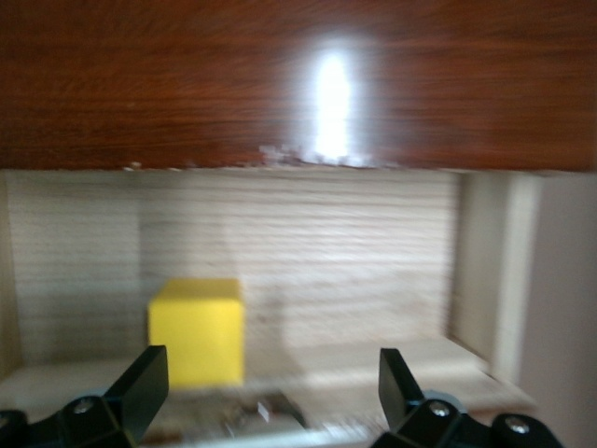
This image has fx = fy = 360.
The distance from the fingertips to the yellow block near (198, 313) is 0.05 meters.
